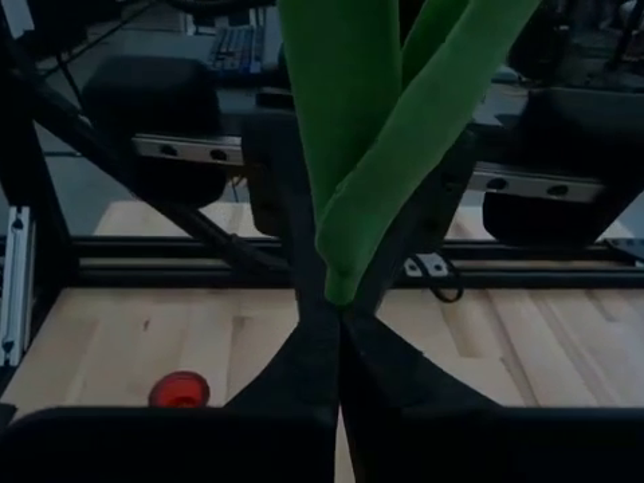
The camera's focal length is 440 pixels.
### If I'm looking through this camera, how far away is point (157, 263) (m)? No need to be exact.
Approx. 0.50 metres.

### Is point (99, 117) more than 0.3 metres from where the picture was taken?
No.

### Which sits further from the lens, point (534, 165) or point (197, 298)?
Point (197, 298).

